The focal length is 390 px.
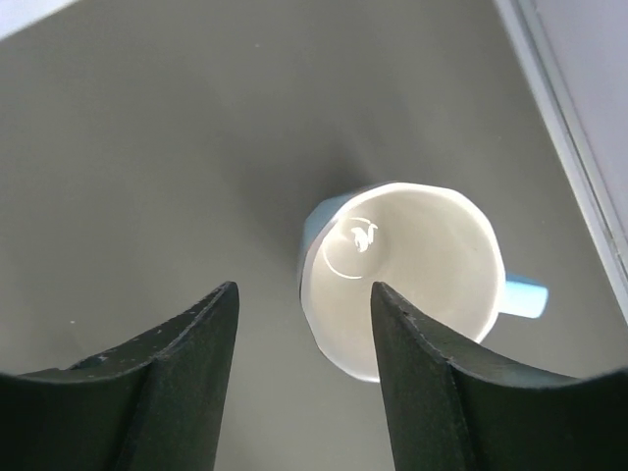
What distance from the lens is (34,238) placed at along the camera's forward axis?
0.792ft

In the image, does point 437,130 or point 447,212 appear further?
point 437,130

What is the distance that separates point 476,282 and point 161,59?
0.735 ft

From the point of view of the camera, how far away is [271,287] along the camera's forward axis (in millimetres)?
261

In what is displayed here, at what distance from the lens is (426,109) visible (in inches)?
10.23

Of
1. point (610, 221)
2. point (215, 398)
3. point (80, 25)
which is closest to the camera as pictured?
point (215, 398)

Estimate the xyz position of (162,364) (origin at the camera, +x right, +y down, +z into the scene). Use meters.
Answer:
(-0.029, 0.024, 0.074)

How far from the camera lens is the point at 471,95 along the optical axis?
263 mm

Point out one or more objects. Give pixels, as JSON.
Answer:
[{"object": "light blue mug", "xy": [412, 265]}]

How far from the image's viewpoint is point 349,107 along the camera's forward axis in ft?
0.834

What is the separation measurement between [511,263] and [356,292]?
121mm

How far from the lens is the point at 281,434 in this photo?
0.273 m

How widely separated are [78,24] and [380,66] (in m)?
0.189

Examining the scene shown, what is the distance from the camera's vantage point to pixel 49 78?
0.233 meters

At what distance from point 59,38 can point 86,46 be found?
0.016 metres

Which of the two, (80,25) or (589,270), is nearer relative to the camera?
(80,25)

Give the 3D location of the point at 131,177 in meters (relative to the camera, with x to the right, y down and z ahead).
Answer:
(-0.116, -0.039, 0.244)

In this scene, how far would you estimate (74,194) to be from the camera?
24.1cm
